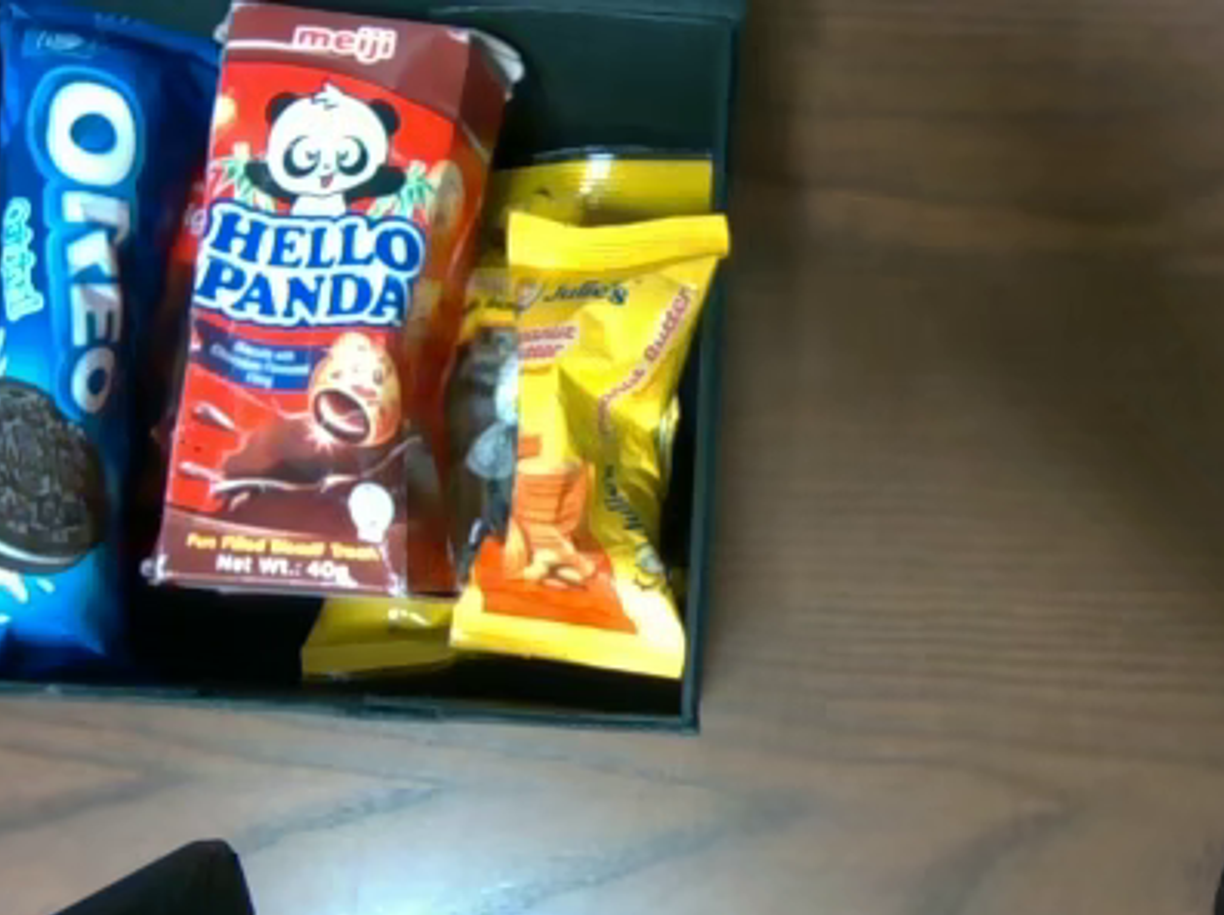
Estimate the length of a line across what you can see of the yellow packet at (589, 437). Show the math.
Real size ≈ 10.5 cm
Endpoints: (566, 660), (611, 228)
Apparent size = sqrt((611 - 566)^2 + (660 - 228)^2) = 434 px
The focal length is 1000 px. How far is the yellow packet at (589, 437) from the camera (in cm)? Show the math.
Distance = focal length * real size / apparent size = 1000 * 10.5 / 434 = 24.2 cm
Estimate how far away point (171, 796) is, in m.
0.311
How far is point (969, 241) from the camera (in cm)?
33.2
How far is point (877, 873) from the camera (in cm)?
31.4
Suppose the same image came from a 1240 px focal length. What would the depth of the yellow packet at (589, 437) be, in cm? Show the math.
Distance = focal length * real size / apparent size = 1240 * 10.5 / 434 = 30.0 cm
